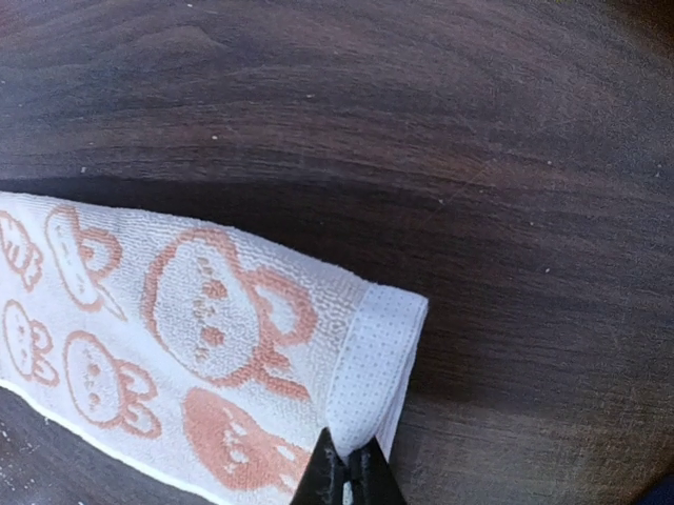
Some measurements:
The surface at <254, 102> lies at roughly 12cm from the camera.
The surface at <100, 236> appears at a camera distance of 12cm.
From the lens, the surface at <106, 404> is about 13cm away.
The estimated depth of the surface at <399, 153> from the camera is 11cm.
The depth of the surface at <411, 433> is 11cm.
